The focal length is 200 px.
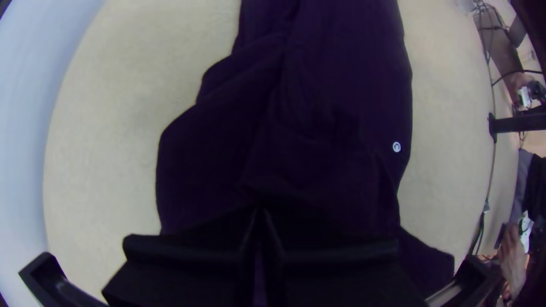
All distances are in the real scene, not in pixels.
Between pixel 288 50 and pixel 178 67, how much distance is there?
0.108 metres

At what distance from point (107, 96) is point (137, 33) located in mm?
85

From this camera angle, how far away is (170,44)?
0.168m

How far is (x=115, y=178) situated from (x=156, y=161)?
0.061 meters

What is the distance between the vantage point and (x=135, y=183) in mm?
171

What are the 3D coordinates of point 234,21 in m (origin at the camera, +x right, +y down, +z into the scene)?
(-0.026, -0.140, 0.166)

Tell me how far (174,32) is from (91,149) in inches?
6.60

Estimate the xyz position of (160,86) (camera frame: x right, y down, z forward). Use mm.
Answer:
(-98, -70, 169)

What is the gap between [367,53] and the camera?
6.27 inches

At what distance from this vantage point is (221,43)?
16.7 centimetres

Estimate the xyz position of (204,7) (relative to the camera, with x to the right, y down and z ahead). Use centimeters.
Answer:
(-6.1, -16.8, 16.6)

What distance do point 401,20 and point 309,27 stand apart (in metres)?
0.152

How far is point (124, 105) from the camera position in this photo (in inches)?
6.68

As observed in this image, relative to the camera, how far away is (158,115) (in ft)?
0.555

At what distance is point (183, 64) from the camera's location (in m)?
0.168

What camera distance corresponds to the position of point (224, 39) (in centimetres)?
16.7

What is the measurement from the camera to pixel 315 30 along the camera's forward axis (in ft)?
0.522

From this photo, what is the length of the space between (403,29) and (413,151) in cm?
16.2
